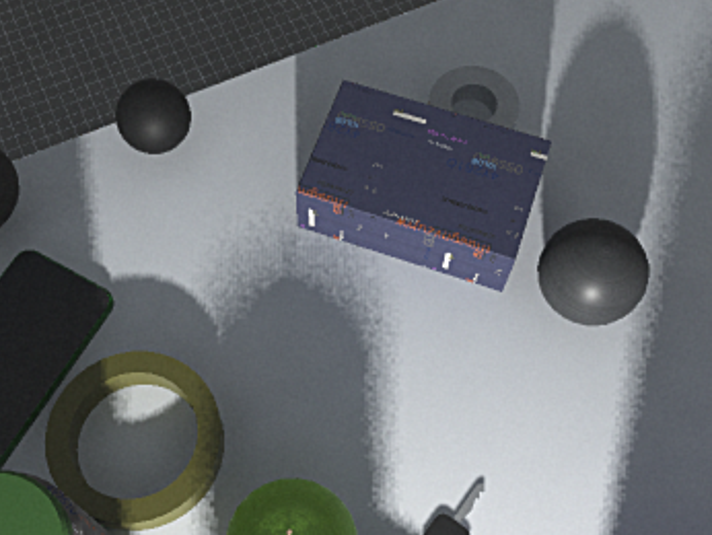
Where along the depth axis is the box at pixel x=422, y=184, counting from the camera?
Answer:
62.0 centimeters
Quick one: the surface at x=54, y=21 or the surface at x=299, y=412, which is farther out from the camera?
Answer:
the surface at x=54, y=21
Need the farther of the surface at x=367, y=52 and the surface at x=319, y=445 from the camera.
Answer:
the surface at x=367, y=52
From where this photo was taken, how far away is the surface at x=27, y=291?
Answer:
62.7 centimeters
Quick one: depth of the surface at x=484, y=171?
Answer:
62.5 centimeters
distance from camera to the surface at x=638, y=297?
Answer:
59.7 centimeters
